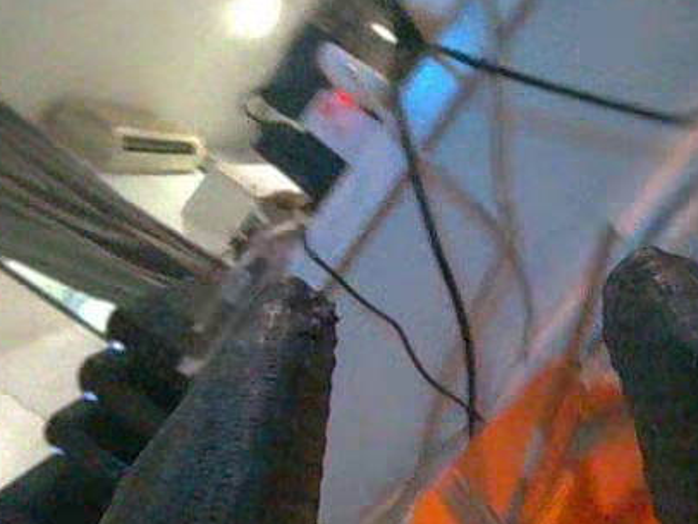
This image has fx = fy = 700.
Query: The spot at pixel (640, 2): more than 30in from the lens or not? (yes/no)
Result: no
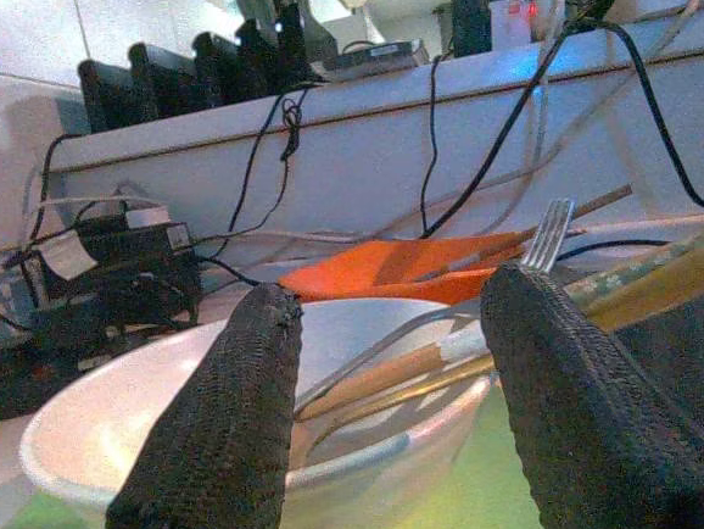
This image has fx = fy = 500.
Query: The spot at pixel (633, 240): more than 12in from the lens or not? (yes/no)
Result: yes
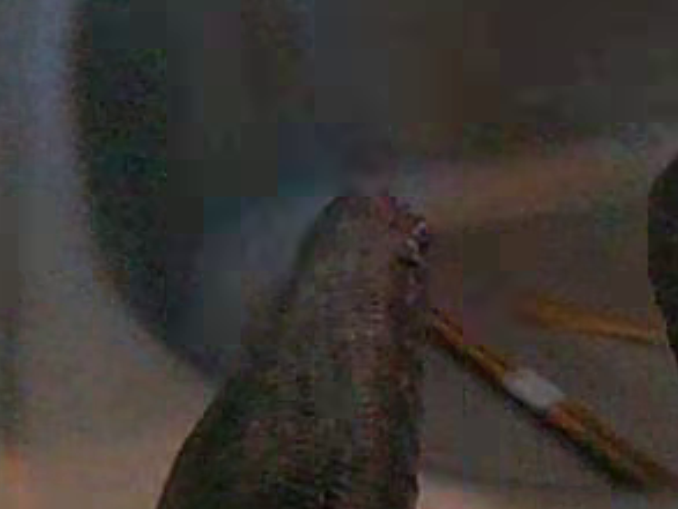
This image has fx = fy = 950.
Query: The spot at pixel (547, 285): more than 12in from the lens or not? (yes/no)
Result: yes
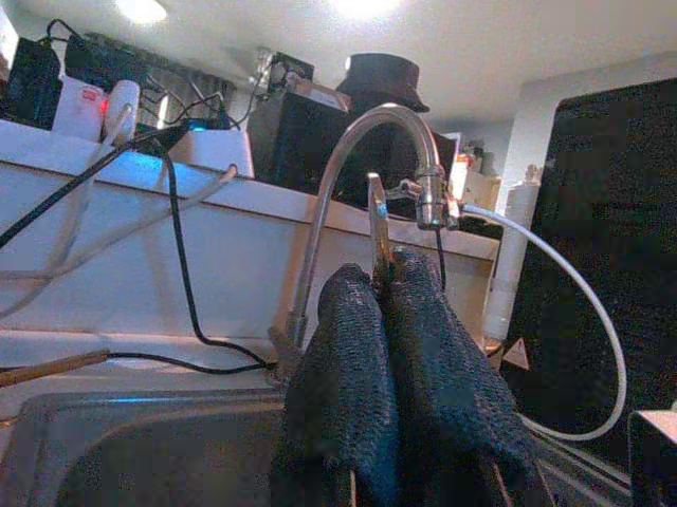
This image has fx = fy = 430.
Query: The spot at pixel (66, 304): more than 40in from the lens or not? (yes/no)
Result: no
